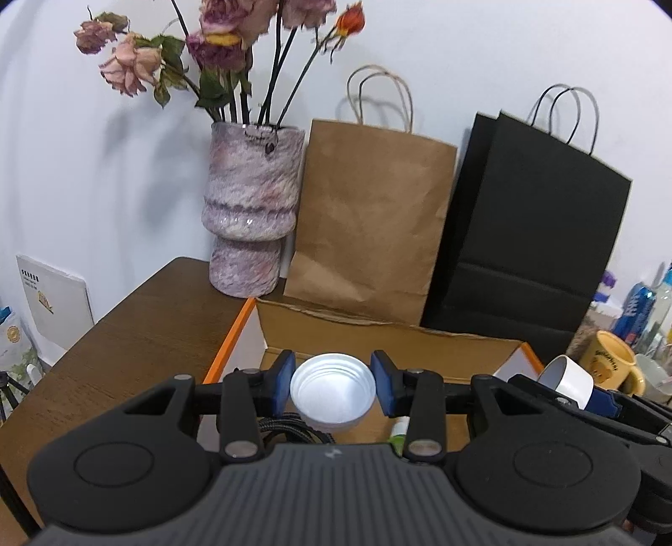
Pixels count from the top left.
Prompt: What is the distance between the camera and the cardboard box at [378, 342]? (Unit: inches) Just the number.
Response: 13.4

Prompt: If you measured from the camera, would the spot at [418, 446] or the spot at [331, 363] be closer?
Response: spot at [418, 446]

Prompt: If you measured from the camera, would the spot at [111, 167] or the spot at [473, 159] be closer?
Response: spot at [473, 159]

Prompt: For the log: distance between the spot at [99, 83] and the cardboard box at [378, 342]? (Unit: inches) Just the number.
Response: 28.0

